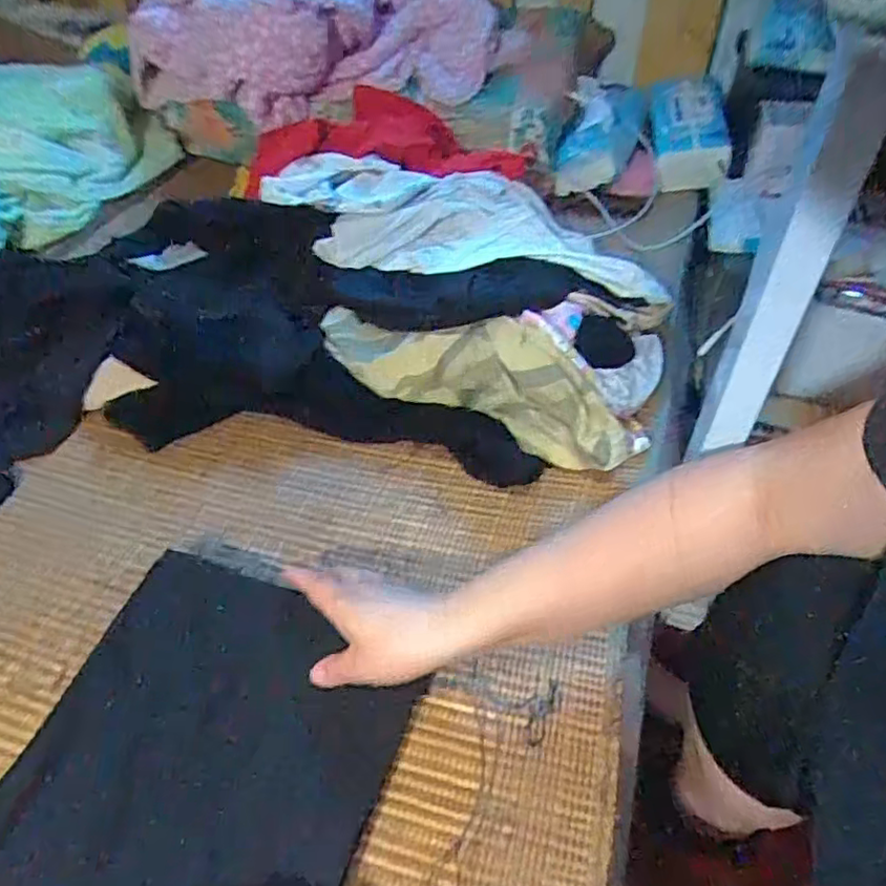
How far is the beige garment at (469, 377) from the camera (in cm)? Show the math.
Edge pixels: (326, 316), (649, 446)
Real size: about 31.1 cm
Size in pixels = sqrt((649 - 326)^2 + (446 - 316)^2) = 348 px
Focal length: about 650 px
Distance = focal length * real size / size in pixels = 650 * 31.1 / 348 = 58.1 cm
